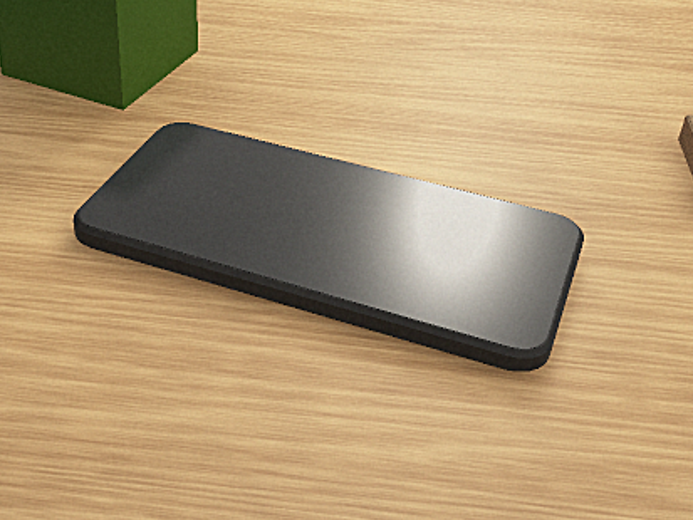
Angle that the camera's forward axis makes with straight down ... 52°
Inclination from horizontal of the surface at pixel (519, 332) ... 0°
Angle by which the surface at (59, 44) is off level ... 90°
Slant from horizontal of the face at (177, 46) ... 90°
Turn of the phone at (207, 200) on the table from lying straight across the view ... 19°
